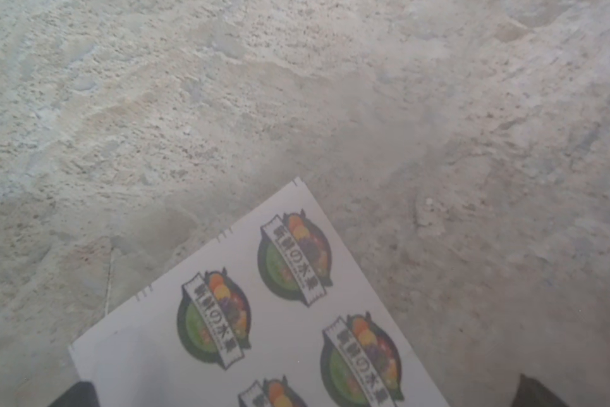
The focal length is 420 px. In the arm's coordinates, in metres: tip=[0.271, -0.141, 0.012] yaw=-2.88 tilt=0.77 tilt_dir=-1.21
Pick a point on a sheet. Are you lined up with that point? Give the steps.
Sheet: at (280, 366)
Going straight down, the gripper lands at: (308, 388)
Offset right in the picture ≈ -0.007 m
Offset up in the picture ≈ 0.005 m
Picture right, in the arm's axes = (cos(yaw), sin(yaw)) = (cos(-2.88), sin(-2.88)) = (-0.966, -0.259)
Picture up, in the arm's axes = (-sin(yaw), cos(yaw)) = (0.259, -0.966)
Move = offset right × picture right + offset up × picture up = -0.007 × (-0.966, -0.259) + 0.005 × (0.259, -0.966) = (0.008, -0.003) m
New position = tip + move = (0.271, -0.141) + (0.008, -0.003) = (0.279, -0.144) m
Distance to move = √(0.008² + (-0.003)²) = 0.009 m
Lined up (within 0.02 m)? 0.009 < 0.02, so yes
